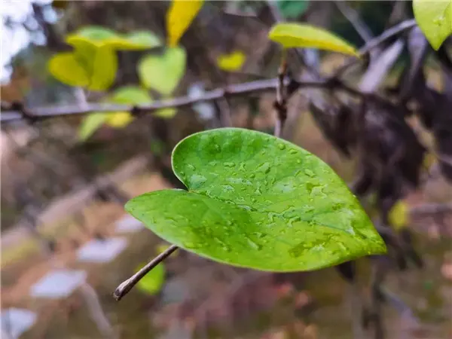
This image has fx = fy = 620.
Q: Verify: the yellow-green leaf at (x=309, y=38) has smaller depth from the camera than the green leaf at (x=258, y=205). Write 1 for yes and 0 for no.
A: 0
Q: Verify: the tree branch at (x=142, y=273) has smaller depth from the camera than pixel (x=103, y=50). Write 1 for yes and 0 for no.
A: 1
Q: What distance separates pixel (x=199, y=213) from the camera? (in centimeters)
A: 19.6 centimeters
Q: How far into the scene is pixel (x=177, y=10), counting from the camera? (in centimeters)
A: 30.2 centimeters
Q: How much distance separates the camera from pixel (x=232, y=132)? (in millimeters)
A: 233 millimeters
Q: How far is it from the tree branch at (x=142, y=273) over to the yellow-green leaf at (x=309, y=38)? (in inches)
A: 5.0 inches
